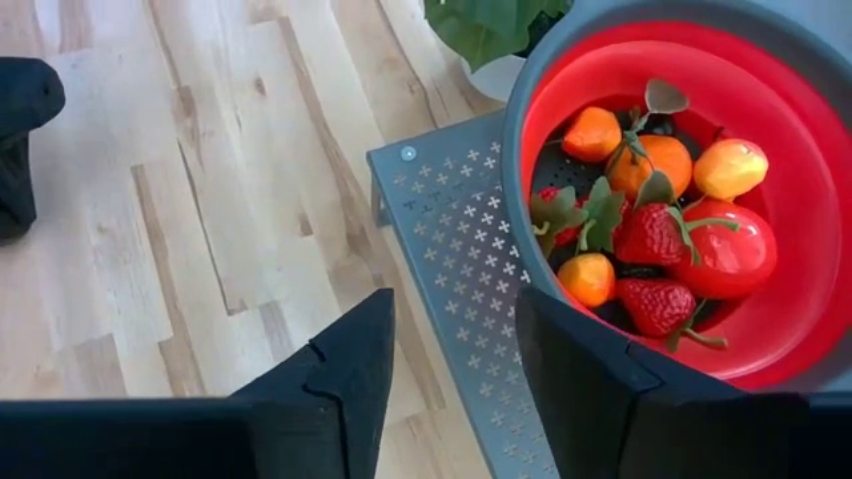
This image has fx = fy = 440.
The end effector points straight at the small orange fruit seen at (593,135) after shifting eight centimetres right and two centimetres up.
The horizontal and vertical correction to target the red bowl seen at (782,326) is seventeen centimetres right and six centimetres down.
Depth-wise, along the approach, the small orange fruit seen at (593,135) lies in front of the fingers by fifteen centimetres.
